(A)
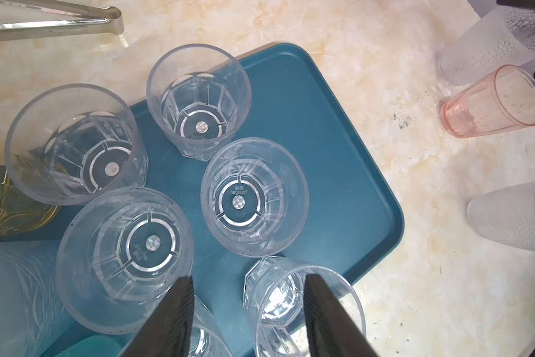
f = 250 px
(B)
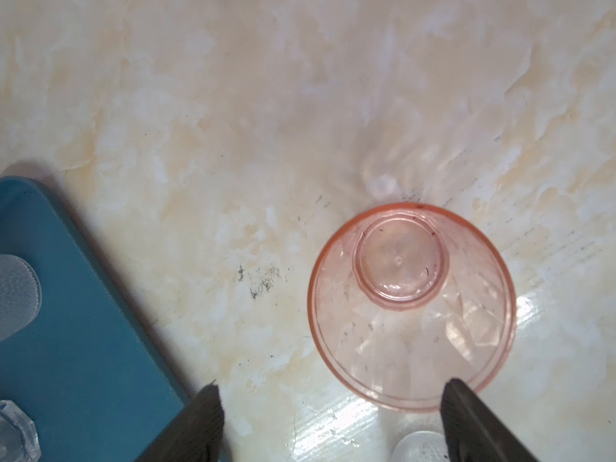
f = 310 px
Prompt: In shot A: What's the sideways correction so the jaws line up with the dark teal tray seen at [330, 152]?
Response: 10.6 cm right

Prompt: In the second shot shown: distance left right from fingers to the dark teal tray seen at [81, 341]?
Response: 18.1 cm left

